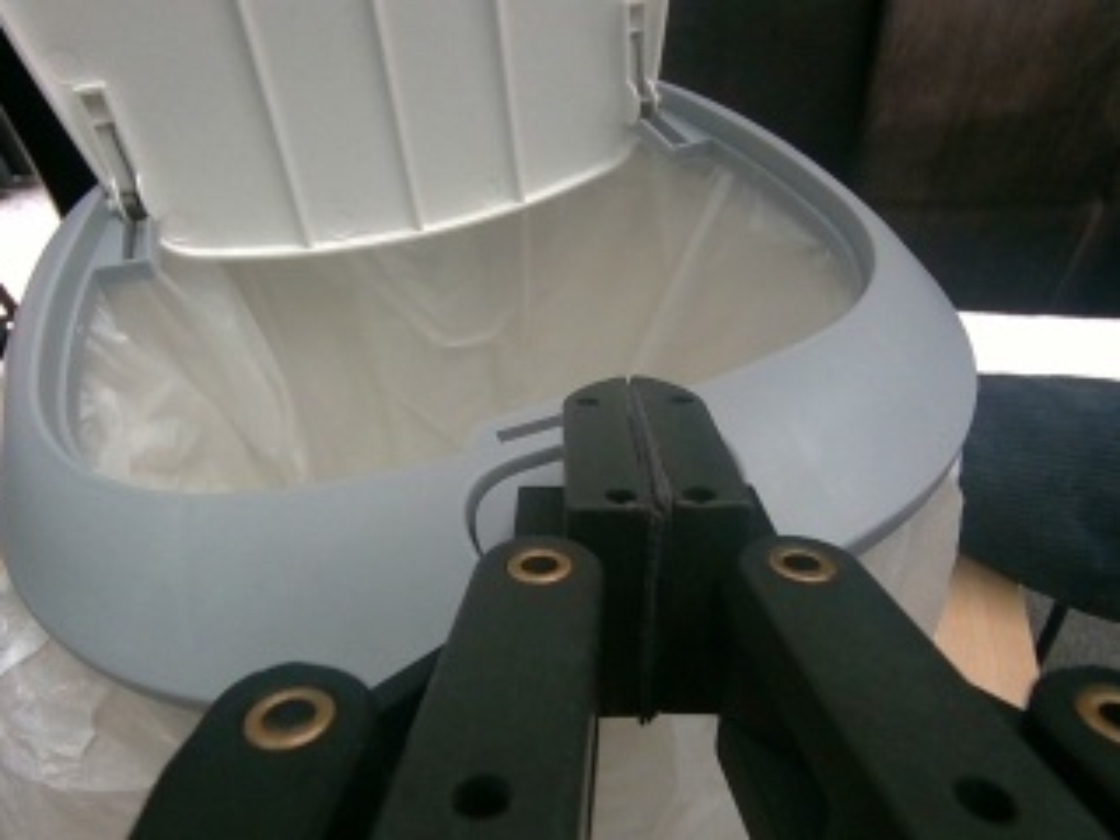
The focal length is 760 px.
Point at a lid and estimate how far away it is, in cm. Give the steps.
Location: (292, 127)
Edges: (68, 129), (628, 129)
Size in pixels = 628 - 68 = 560 px
Real size ≈ 15.0 cm
Distance = focal length * real size / size in pixels = 760 * 15.0 / 560 = 20.4 cm
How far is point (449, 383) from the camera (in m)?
0.291
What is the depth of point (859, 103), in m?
1.070
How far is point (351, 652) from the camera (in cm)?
9.8
